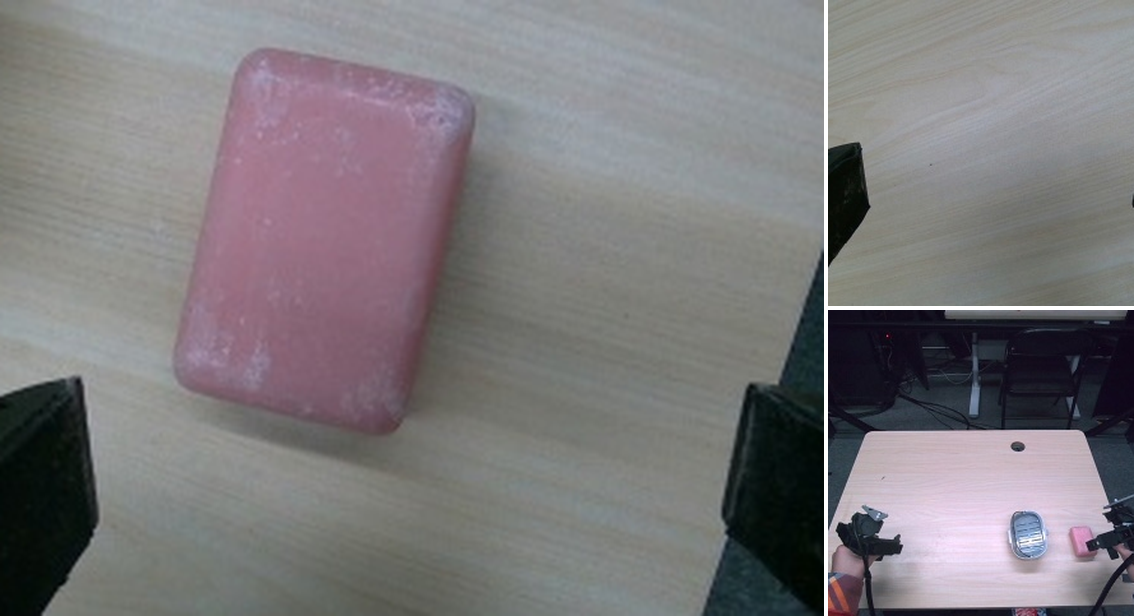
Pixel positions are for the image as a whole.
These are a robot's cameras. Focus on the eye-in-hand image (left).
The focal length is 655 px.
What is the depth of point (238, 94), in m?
0.14
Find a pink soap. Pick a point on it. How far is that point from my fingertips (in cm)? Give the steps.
Where the fingertips would meet: at (402, 410), depth ≈ 11.2 cm
Pink soap: at (326, 235), depth ≈ 13.6 cm
Ahead = object depth - fingertip depth = 13.6 - 11.2 = 2.4 cm
Right of the fingertips ≈ -1.4 cm
Down from the fingertips ≈ -3.5 cm
Total distance = √(ahead² + right² + down²) = √(2.4² + (-1.4)² + (-3.5)²) = 4.5 cm
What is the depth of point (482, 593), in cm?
16.8
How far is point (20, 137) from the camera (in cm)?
17.2
